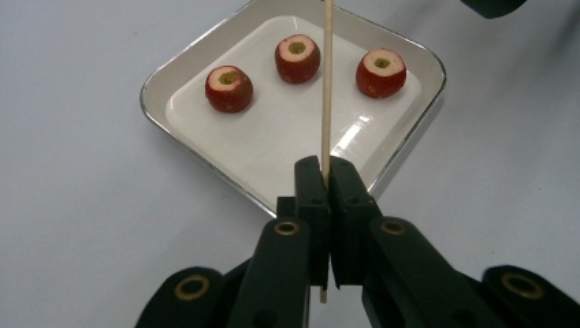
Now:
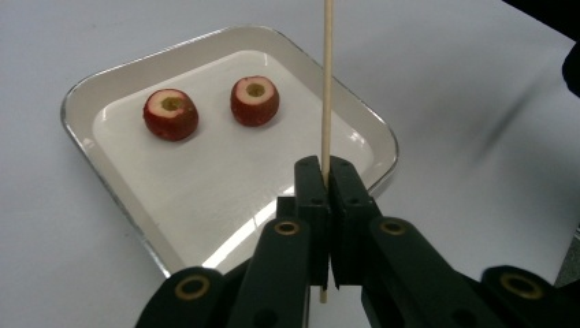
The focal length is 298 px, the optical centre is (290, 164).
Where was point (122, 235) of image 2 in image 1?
[220, 197]
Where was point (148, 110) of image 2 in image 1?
[210, 88]
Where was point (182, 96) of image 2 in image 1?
[234, 69]
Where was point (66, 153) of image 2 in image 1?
[153, 143]
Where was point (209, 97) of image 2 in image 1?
[255, 67]
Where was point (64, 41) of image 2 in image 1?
[118, 51]
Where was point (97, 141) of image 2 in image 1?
[173, 126]
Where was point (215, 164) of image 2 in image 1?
[278, 123]
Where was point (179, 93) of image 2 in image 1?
[231, 68]
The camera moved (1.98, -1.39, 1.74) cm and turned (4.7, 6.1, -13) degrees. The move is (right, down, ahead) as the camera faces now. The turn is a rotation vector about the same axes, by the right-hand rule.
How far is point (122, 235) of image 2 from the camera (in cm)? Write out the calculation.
Same point in image 1: (220, 197)
Lens distortion: small
Corrected for the turn = (220, 197) rotated by (-4.7, -6.1, 13) degrees = (176, 202)
Parallax in x = 176 - 122 = 54 px
Pixels from centre = 176 - 290 = -114 px
Depth = (focal length * move right - pixels from centre * move ahead) / parallax = (298 * 1.98 - (-114) * 1.74) / 54 = (590.04 - (-198.36)) / 54 = 788.4 / 54 = 14.6 cm
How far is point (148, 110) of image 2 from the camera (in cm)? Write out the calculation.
Same point in image 1: (210, 88)
Lens distortion: small
Corrected for the turn = (210, 88) rotated by (-4.7, -6.1, 13) degrees = (194, 92)
Parallax in x = 194 - 148 = 46 px
Pixels from centre = 194 - 290 = -96 px
Depth = (focal length * move right - pixels from centre * move ahead) / parallax = (298 * 1.98 - (-96) * 1.74) / 46 = (590.04 - (-167.04)) / 46 = 757.08 / 46 = 16.5 cm
